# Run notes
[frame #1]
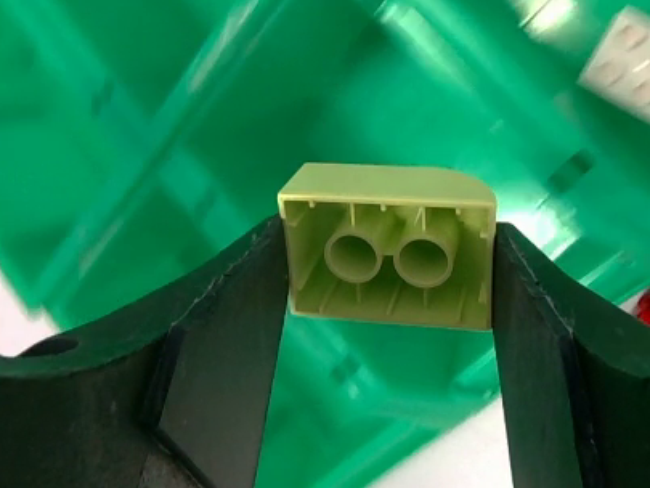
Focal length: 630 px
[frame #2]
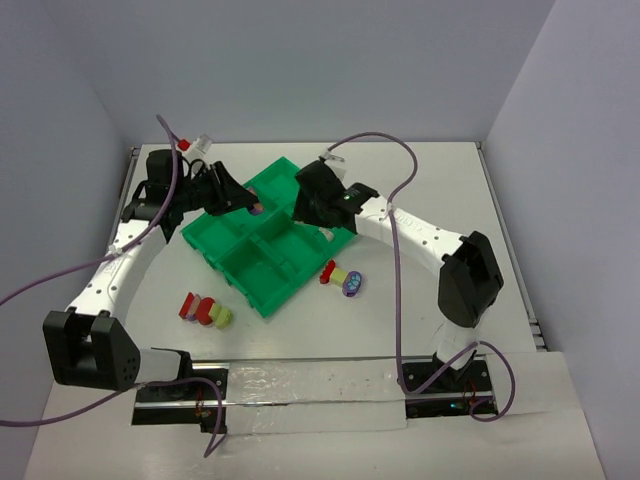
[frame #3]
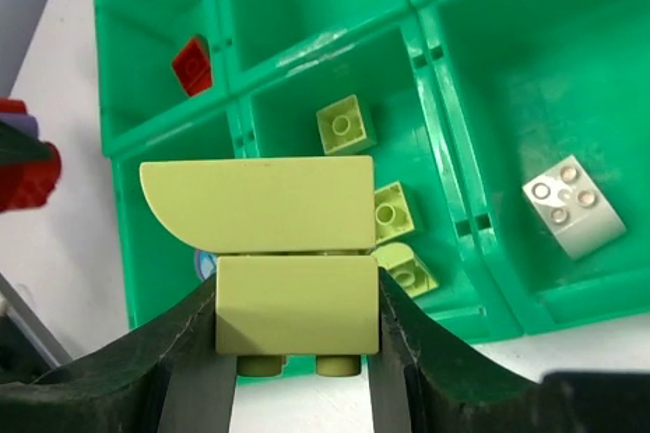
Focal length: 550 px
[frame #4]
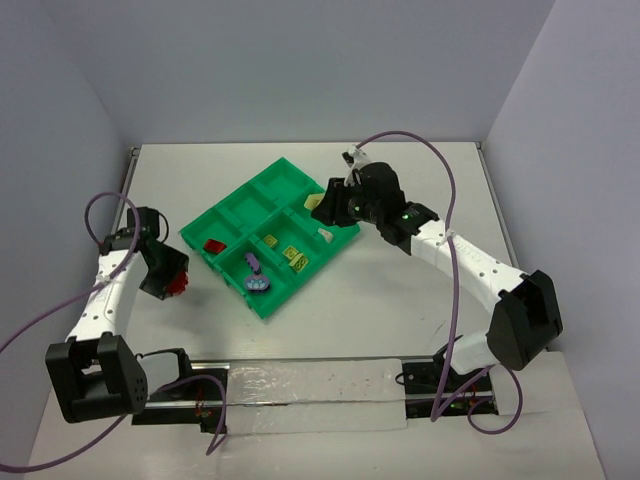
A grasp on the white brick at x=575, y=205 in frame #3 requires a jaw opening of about 32 mm.
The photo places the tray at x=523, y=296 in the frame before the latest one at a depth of 264 mm.
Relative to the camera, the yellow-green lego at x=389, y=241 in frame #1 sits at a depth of 136 mm.
